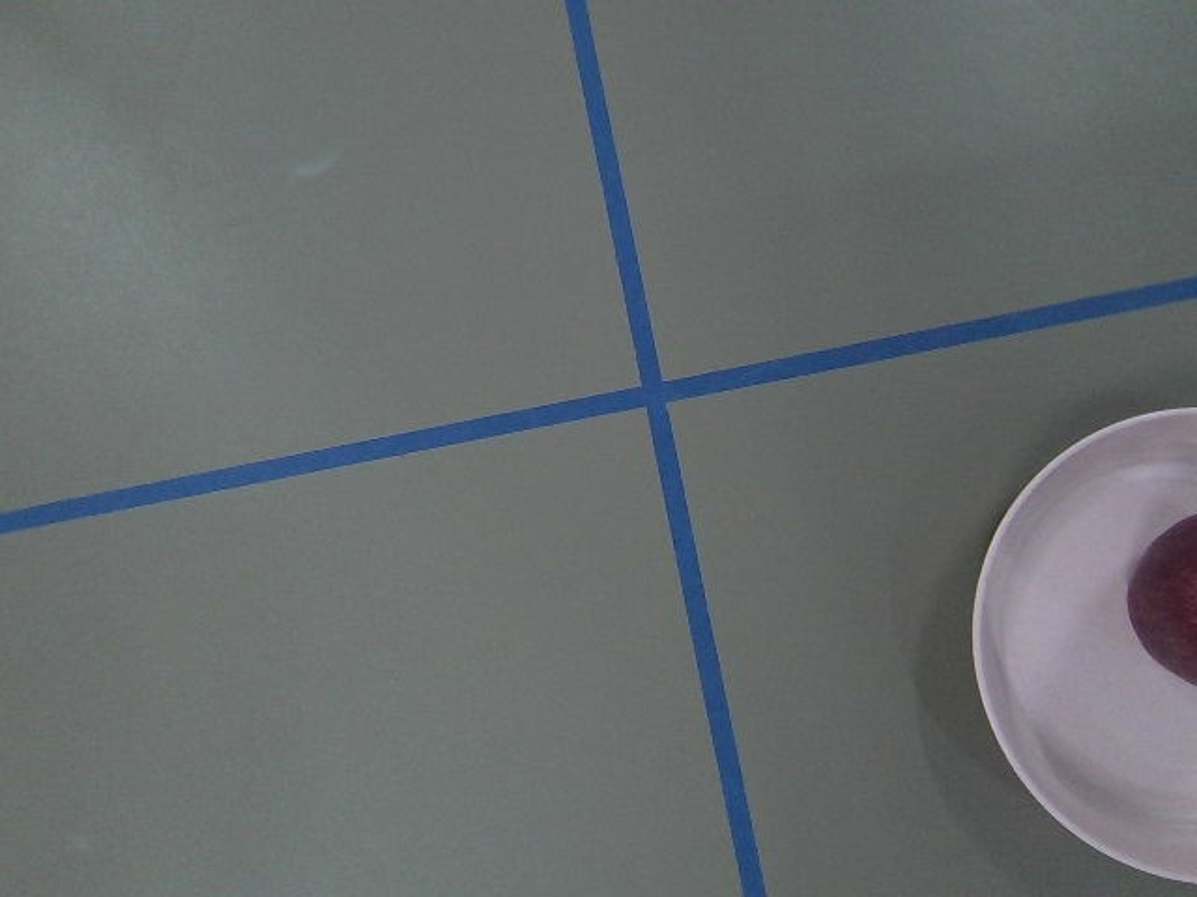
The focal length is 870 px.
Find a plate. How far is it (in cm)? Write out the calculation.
Pixel: (1057, 645)
Opposite edges: (1084, 438), (1084, 841)
Size in pixels = 841 - 438 = 403 px
Actual size ~ 17.0 cm
Depth = focal length * actual size / size in pixels = 870 * 17.0 / 403 = 36.7 cm
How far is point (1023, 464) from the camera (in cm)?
40.3
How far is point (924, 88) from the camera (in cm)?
41.8
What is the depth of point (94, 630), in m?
0.418
